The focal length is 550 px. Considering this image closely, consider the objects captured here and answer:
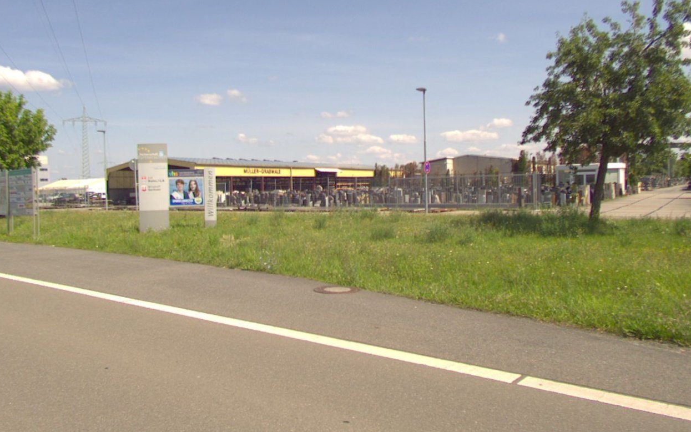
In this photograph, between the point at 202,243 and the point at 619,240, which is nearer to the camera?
the point at 619,240

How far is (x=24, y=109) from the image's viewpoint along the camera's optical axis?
3100cm

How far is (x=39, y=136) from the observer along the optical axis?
30.3 m

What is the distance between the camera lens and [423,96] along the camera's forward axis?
29174mm

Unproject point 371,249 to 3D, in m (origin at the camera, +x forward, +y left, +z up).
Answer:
(12.82, -0.57, -0.74)

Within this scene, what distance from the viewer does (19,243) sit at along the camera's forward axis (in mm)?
20029

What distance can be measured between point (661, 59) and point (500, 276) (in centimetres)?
727

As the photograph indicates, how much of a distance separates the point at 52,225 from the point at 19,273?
46.0ft

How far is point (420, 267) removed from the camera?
10.1 metres

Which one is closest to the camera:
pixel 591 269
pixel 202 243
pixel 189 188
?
pixel 591 269

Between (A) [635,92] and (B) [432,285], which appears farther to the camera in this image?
(A) [635,92]

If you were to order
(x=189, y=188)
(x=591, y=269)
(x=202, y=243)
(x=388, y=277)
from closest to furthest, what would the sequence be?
(x=591, y=269)
(x=388, y=277)
(x=202, y=243)
(x=189, y=188)

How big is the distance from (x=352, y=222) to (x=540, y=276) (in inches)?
395

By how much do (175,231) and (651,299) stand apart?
14833 mm

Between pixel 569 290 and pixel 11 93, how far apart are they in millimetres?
32099

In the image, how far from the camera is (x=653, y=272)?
884cm

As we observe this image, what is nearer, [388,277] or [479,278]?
[479,278]

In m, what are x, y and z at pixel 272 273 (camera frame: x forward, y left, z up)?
(11.14, 1.48, -1.12)

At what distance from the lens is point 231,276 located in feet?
35.8

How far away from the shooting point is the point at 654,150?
41.6 ft

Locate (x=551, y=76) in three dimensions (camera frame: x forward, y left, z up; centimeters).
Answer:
(1419, -514, 341)

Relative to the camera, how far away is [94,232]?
68.0 feet

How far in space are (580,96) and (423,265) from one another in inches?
254
